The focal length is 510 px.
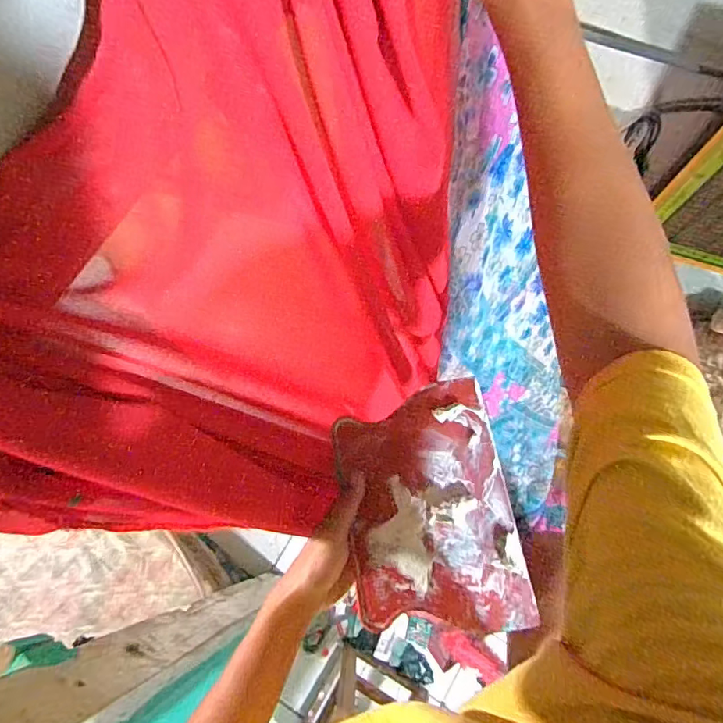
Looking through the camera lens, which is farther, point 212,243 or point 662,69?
point 662,69

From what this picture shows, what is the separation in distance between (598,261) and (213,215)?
222mm

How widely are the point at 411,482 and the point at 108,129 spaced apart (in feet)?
1.14

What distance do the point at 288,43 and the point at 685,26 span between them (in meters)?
0.40

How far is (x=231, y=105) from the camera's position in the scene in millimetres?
253

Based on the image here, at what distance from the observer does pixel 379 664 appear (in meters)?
1.90

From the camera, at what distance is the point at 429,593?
1.373 ft

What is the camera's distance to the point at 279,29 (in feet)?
0.81

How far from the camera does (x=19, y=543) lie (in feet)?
5.00

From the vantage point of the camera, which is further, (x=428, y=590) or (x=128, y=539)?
(x=128, y=539)

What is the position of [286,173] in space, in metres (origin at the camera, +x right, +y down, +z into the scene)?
(-0.045, -0.114, 0.307)

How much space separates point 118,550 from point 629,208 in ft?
5.34

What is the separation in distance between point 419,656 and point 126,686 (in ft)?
4.82

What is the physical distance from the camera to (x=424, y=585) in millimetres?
420

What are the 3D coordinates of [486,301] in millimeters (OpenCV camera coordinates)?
(132, -63, 531)

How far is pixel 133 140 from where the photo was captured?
0.22 metres

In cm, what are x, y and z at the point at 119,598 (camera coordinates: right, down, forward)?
(-70.9, 69.3, 147.8)

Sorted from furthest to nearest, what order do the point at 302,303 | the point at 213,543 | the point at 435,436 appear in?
the point at 213,543 > the point at 435,436 > the point at 302,303

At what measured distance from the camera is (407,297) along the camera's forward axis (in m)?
0.50

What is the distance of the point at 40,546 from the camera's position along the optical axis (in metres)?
1.52

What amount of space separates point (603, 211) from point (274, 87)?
0.635ft

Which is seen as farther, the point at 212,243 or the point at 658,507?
the point at 212,243

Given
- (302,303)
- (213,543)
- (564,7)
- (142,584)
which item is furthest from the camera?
(213,543)
